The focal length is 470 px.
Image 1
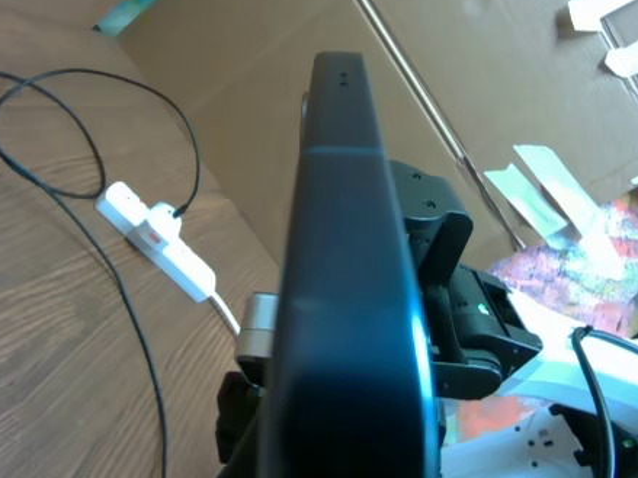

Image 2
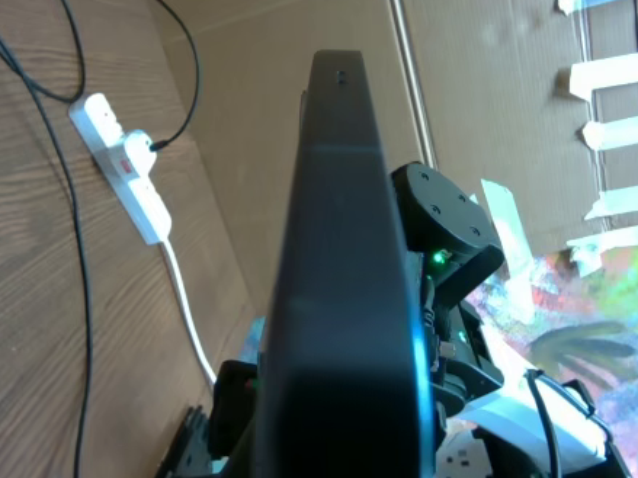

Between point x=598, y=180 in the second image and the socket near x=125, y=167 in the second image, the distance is 85.3 cm.
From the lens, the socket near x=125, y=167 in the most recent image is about 56.8 cm away.
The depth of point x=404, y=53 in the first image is 87.3 cm.
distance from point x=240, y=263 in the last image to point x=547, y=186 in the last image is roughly 64.1 cm
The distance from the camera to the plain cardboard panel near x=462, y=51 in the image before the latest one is 85.9 cm.
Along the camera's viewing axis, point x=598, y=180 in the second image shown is 92.5 cm out.
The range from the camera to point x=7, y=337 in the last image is 38.1 cm.
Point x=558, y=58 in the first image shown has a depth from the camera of 84.2 cm.
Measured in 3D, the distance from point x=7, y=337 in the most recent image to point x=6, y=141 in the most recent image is 18.6 cm.
